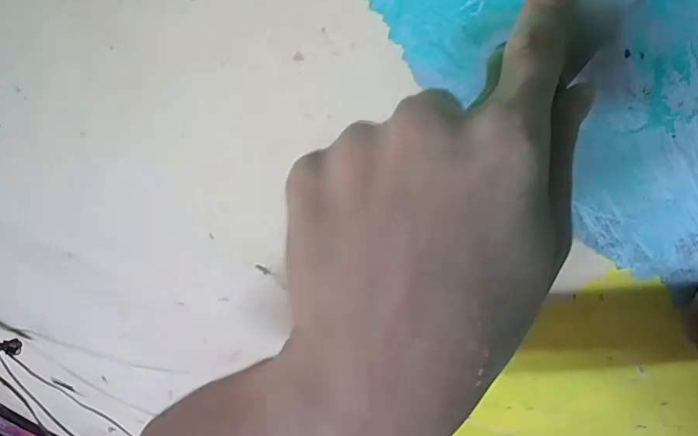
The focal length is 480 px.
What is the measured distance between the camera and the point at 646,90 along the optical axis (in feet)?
0.699

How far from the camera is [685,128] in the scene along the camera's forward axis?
0.731 ft

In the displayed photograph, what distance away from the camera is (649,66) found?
20.3cm

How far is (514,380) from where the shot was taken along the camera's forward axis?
1.528 feet

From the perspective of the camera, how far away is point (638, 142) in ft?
0.775

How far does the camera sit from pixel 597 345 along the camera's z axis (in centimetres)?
40.7

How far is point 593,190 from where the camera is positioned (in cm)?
26.9

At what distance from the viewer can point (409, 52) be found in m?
0.222

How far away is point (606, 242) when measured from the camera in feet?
0.989
